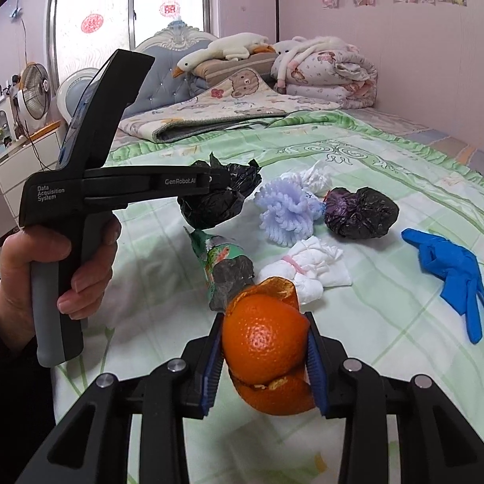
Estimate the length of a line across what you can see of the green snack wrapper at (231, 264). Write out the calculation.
Actual span ≈ 3.6 cm
Endpoints: (204, 272), (250, 259)
Span in the image = √((250 − 204)² + (272 − 259)²) = 48 px
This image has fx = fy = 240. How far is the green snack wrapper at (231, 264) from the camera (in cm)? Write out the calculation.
Depth = focal length × actual span / span in the image = 240 × 3.6 / 48 = 18.0 cm
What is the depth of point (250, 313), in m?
0.10
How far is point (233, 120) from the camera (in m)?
0.72
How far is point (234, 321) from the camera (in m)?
0.10
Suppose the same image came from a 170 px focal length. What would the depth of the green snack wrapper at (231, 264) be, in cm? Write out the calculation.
Depth = focal length × actual span / span in the image = 170 × 3.6 / 48 = 12.8 cm
